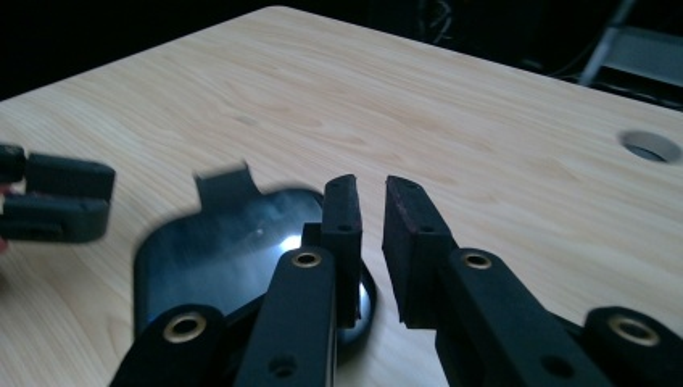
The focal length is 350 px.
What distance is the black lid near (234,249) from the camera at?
12.8 centimeters

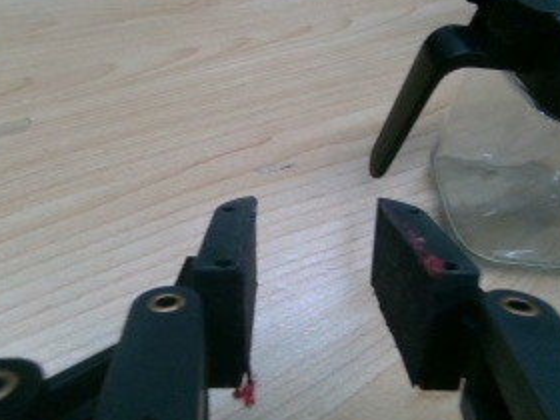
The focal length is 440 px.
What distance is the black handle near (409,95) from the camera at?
15.5 centimeters

